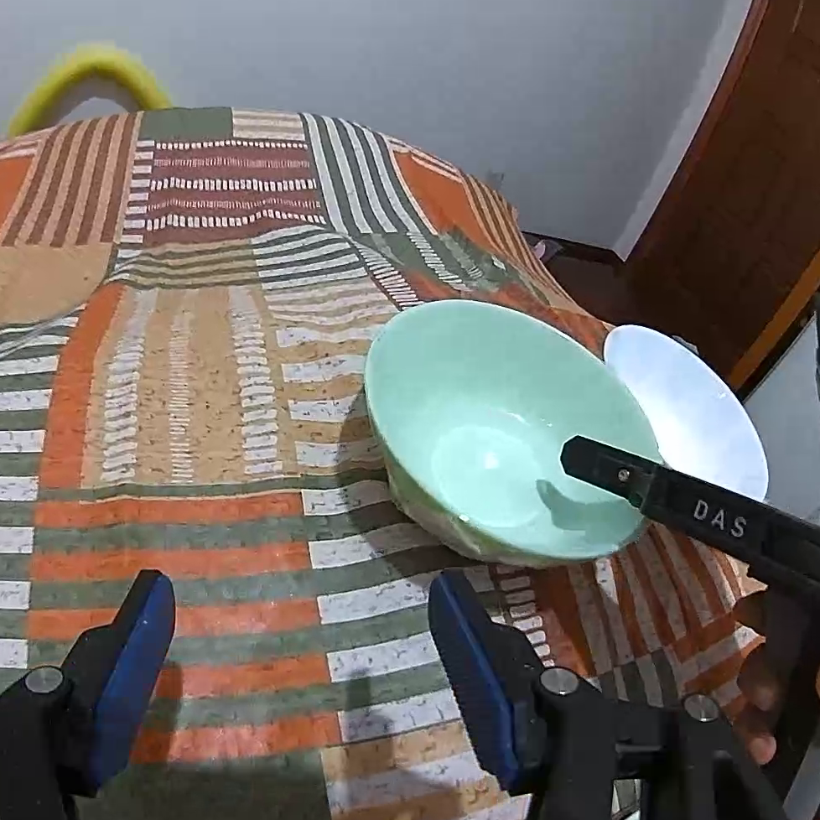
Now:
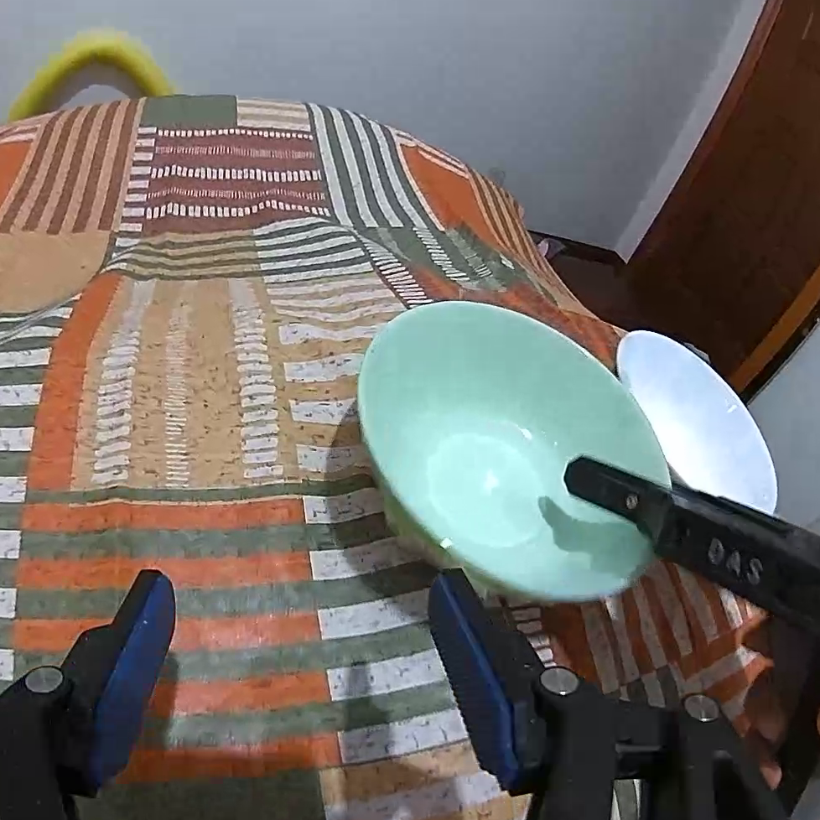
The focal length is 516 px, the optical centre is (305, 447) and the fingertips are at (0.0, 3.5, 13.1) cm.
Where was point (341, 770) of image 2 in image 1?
[342, 748]
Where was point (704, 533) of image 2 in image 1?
[690, 496]
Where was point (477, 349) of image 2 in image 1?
[472, 345]
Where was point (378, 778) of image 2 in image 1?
[377, 756]
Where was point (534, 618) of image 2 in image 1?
[526, 586]
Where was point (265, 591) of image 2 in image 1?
[267, 580]
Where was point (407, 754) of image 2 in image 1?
[405, 732]
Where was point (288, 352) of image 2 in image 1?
[286, 354]
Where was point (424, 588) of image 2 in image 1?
[422, 575]
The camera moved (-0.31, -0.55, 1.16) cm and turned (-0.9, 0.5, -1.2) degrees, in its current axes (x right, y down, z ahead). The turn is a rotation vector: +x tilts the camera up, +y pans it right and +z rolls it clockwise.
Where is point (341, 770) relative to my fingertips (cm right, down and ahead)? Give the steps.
Match in image 1: (342, 748)
Lens distortion: too large to triangulate
Estimated depth ≈ 15.2 cm
Right of the camera ≈ 1.2 cm
Down from the camera ≈ 11.1 cm
Offset = (right, down, depth) − fingertips = (1.2, 11.1, 15.2) − (0.0, 3.5, 13.1) = (1.2, 7.6, 2.1) cm
Between the fingers? no
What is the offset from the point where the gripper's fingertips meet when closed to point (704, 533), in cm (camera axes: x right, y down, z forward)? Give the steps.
Match in image 1: (690, 496)
Lens distortion: too large to triangulate
Estimated depth ≈ 12.0 cm
Right of the camera ≈ 12.1 cm
Down from the camera ≈ 2.6 cm
Offset = (right, down, depth) − fingertips = (12.1, 2.6, 12.0) − (0.0, 3.5, 13.1) = (12.1, -0.9, -1.1) cm
Between the fingers? no
